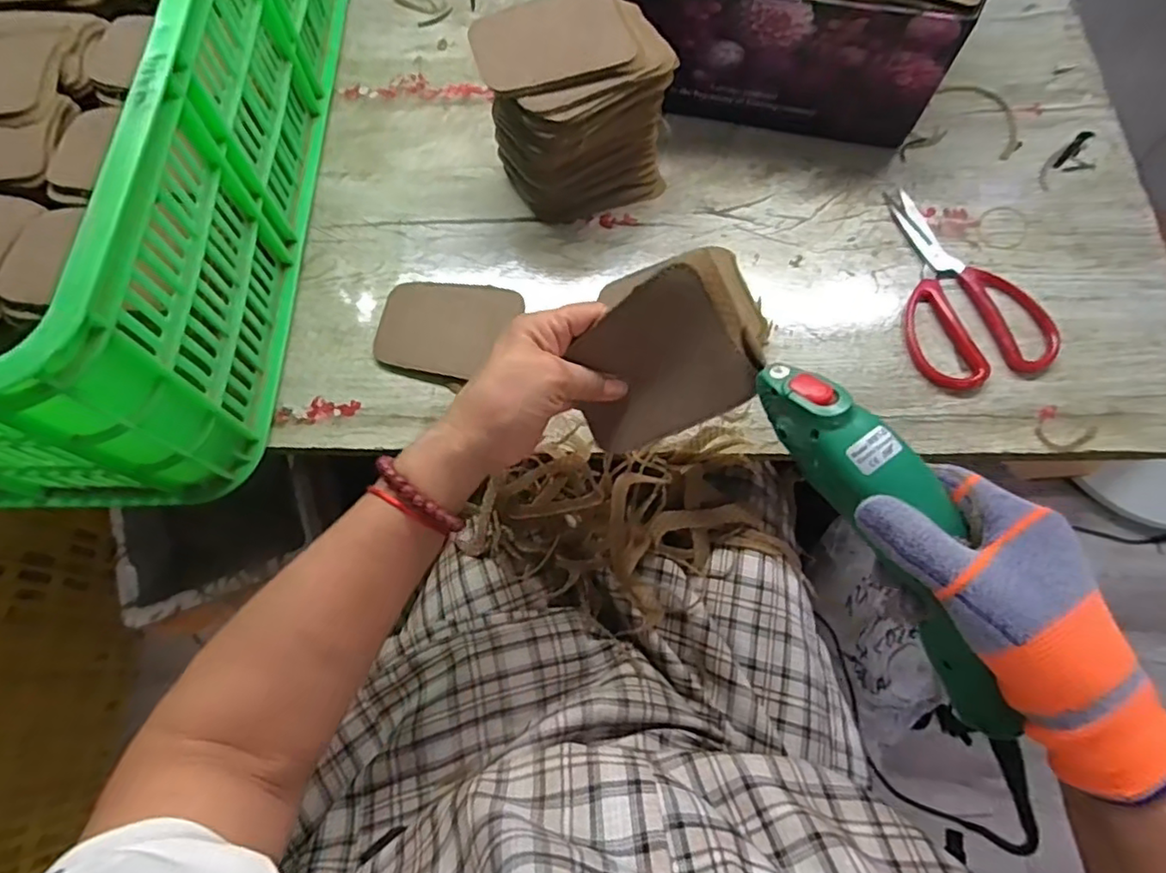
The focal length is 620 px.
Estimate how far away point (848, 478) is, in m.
0.283
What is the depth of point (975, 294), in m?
0.499
